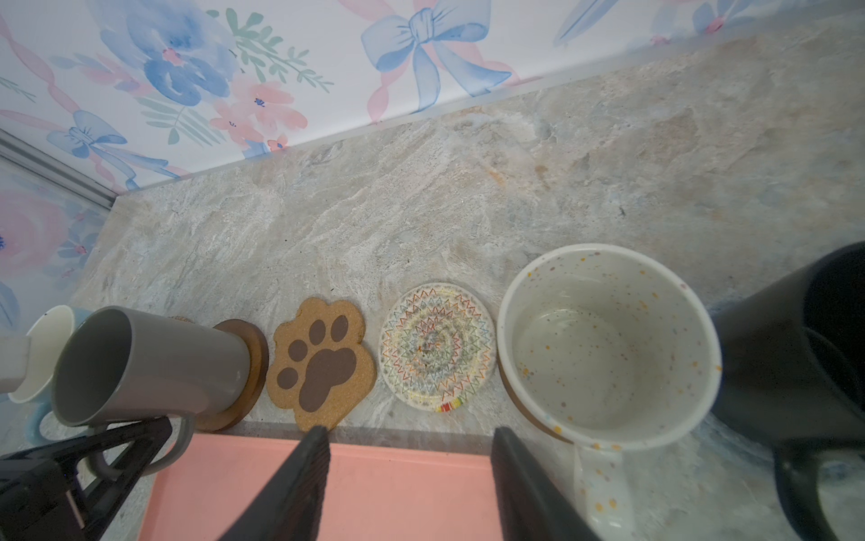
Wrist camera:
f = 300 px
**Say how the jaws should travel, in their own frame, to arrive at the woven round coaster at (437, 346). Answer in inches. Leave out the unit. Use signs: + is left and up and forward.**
[-1.1, -3.4, 5.8]

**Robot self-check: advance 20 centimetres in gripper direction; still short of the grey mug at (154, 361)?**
No

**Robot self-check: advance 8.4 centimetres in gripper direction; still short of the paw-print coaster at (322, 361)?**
Yes

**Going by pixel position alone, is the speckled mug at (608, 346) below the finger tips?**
No

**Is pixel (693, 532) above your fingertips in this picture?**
No

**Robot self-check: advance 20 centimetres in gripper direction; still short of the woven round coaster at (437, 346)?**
No

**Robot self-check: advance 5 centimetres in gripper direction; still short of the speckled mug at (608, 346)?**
Yes

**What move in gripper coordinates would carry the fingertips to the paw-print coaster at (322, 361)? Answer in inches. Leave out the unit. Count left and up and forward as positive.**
[3.2, -4.7, 6.6]

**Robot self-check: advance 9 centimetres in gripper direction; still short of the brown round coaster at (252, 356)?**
Yes

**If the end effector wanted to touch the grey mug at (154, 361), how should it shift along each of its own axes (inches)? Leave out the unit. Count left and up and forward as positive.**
[7.4, -2.9, 4.6]

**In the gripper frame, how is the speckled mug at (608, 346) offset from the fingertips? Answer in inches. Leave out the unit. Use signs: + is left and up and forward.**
[-5.6, -2.1, 4.1]

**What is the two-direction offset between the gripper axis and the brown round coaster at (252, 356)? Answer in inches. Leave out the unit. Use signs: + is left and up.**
[6.4, -5.2]

